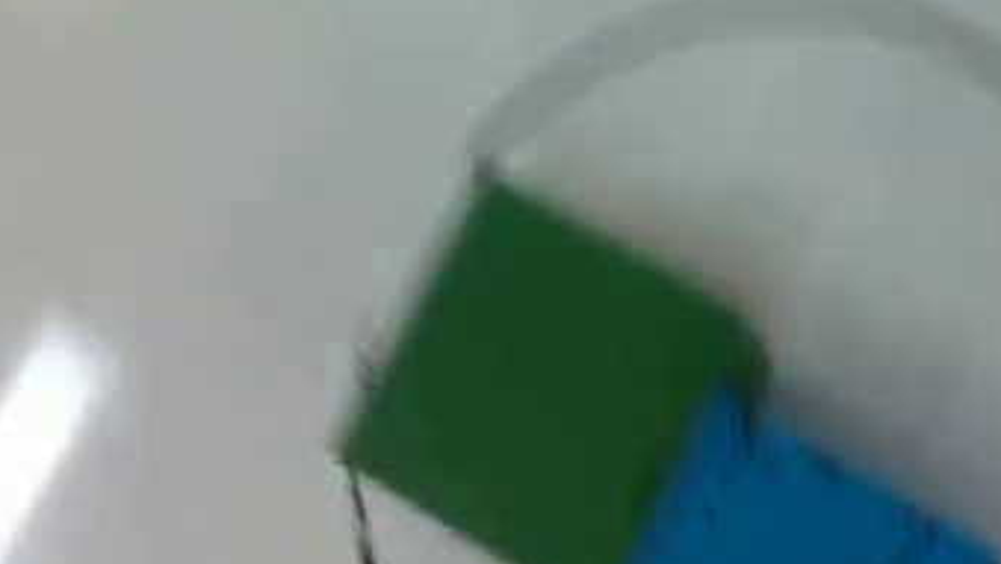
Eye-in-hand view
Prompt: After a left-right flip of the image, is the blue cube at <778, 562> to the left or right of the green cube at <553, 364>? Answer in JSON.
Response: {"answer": "left"}

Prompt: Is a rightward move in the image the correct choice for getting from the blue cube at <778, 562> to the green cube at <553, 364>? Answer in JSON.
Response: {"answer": "no"}

